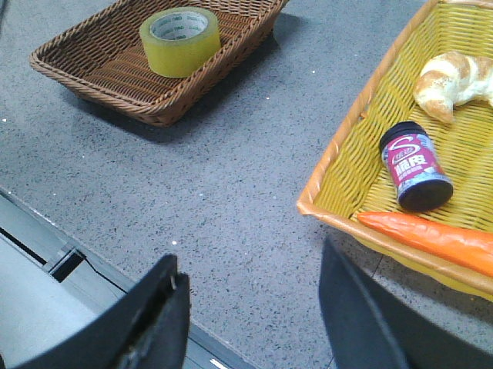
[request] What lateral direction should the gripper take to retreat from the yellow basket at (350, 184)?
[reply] left
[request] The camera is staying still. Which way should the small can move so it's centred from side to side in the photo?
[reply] left
